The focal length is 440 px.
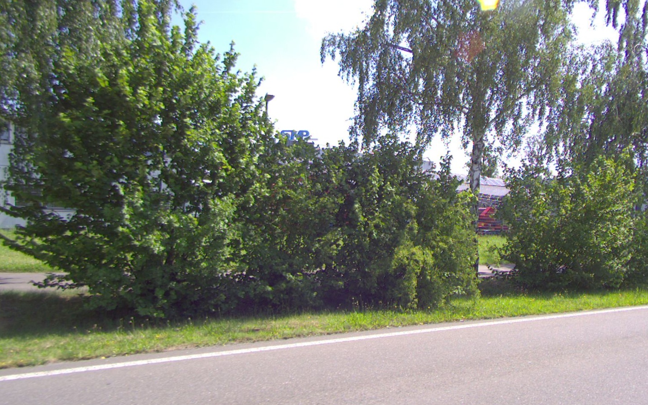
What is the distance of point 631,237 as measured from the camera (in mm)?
11600

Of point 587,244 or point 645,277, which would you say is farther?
point 645,277

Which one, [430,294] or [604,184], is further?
[604,184]

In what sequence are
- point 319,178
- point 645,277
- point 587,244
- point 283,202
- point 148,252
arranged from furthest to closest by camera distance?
point 645,277 → point 587,244 → point 319,178 → point 283,202 → point 148,252

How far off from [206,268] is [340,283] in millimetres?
2299

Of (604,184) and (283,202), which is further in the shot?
(604,184)

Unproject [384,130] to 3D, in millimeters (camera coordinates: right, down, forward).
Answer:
(1481, -1678, 10727)

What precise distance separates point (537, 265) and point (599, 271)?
152cm

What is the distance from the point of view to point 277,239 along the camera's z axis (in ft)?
29.1

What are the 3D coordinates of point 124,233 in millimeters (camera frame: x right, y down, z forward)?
(-2784, 418, 6307)

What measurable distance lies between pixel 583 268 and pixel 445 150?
5.23 metres

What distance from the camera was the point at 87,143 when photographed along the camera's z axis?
6.64m

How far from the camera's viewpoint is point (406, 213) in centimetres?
921

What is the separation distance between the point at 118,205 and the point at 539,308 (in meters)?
7.27

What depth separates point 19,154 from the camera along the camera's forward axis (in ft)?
22.8

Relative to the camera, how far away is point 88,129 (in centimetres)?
639

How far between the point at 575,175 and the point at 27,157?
11.3 metres

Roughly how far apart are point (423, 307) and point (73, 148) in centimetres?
611

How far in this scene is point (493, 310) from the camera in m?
7.31

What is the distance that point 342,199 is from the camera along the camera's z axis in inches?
336

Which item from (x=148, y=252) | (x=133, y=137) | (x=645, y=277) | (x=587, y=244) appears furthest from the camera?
(x=645, y=277)

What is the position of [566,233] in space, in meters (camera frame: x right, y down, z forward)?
(5.89, 0.73, 10.37)

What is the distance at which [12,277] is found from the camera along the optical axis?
9.77 metres
